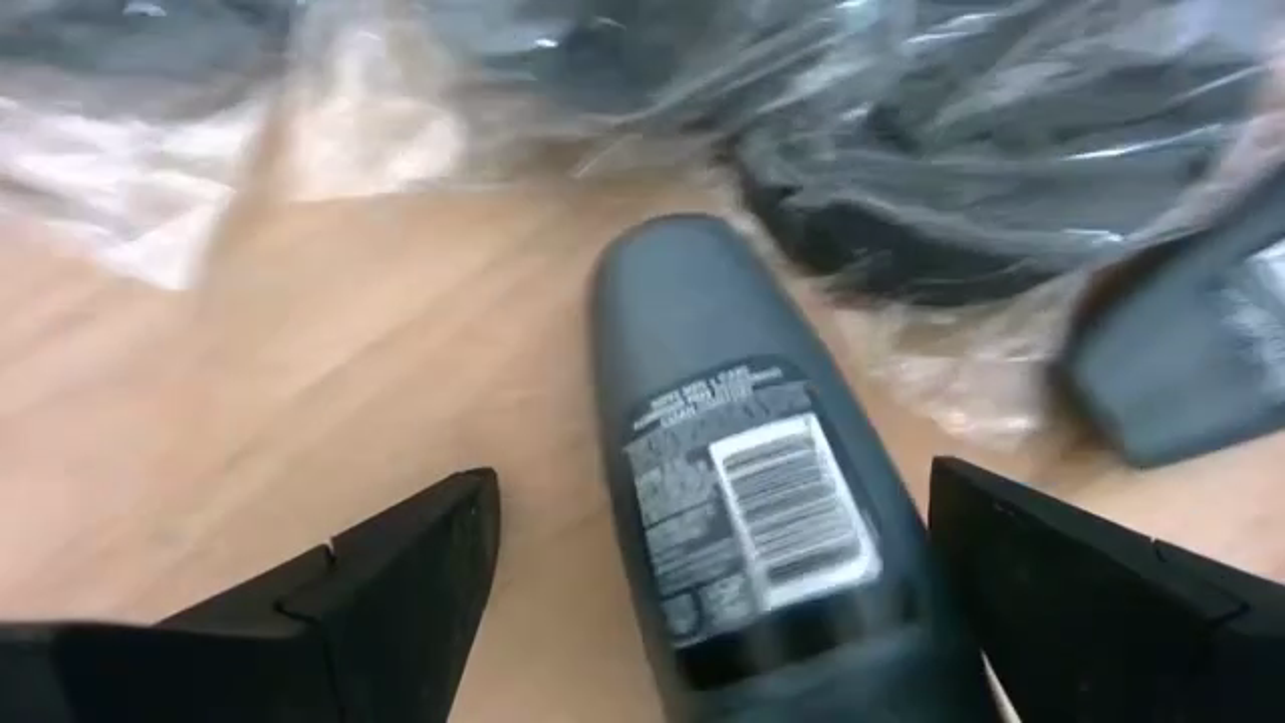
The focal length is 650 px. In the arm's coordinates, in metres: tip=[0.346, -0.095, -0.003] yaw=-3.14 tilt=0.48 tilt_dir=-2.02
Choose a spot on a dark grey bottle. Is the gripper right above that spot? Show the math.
Dark grey bottle: pixel (733, 472)
Going straight down, the gripper lands at: (707, 483)
Error right in the picture ~ -0.005 m (measured parallel to the ground, though from here the point appears right of the landing spot)
Error up in the picture ~ 0.004 m
Picture right, in the arm's axes = (cos(yaw), sin(yaw)) = (cos(-3.14), sin(-3.14)) = (-1.000, -0.002)
Picture up, in the arm's axes = (-sin(yaw), cos(yaw)) = (0.002, -1.000)
Move = error right * picture right + error up * picture up = -0.005 * (-1.000, -0.002) + 0.004 * (0.002, -1.000) = (0.005, -0.004) m
New position = tip + move = (0.346, -0.095) + (0.005, -0.004) = (0.351, -0.099) m
Length of the move = sqrt(0.005**2 + (-0.004)**2) = 0.006 m
Lined up (within 0.02 m)? 0.006 < 0.02, so yes
